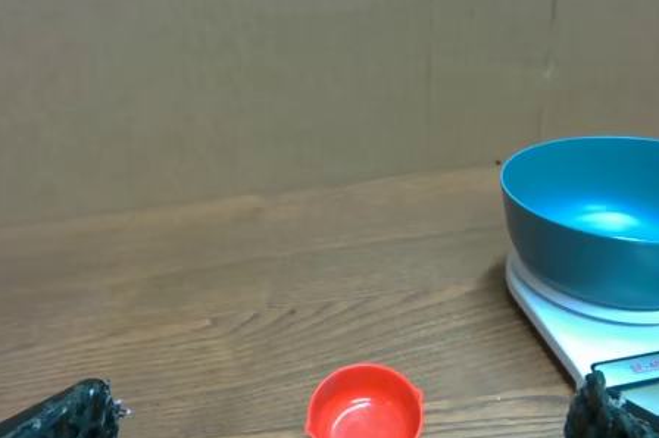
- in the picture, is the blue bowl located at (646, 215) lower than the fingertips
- No
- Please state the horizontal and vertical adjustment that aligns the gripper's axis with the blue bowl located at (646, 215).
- Right 239 mm, down 80 mm
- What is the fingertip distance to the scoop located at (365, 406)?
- Around 208 mm
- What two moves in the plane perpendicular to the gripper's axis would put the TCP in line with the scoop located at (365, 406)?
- Right 11 mm, down 148 mm
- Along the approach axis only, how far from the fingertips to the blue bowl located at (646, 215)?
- Around 280 mm
